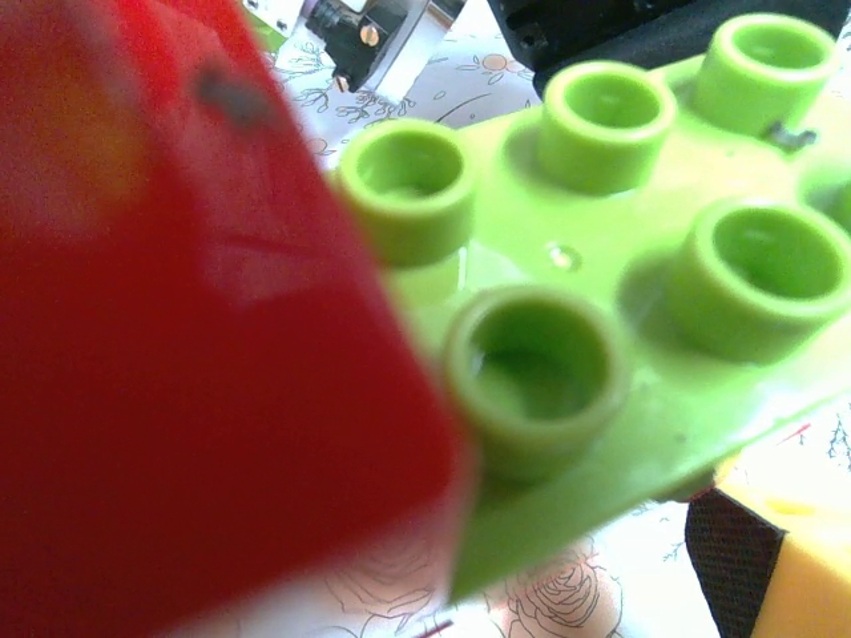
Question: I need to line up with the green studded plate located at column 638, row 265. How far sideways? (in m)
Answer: right 0.021 meters

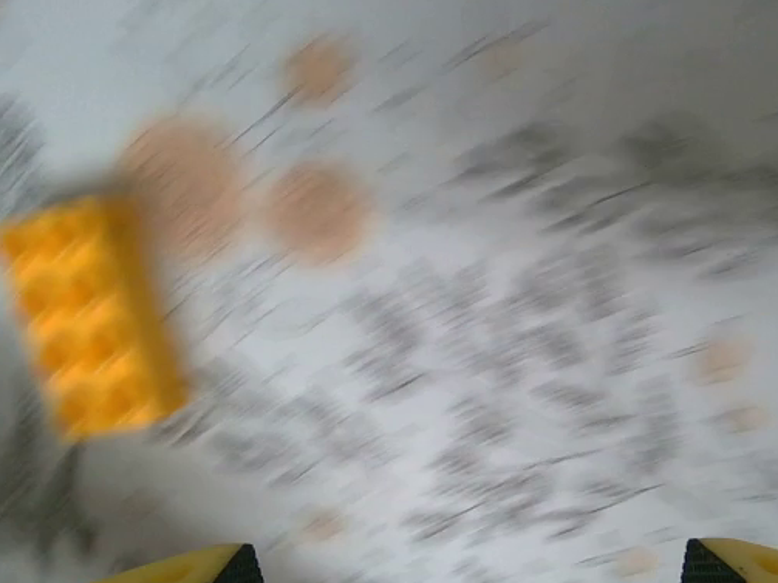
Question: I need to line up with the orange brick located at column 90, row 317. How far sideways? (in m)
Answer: left 0.104 meters

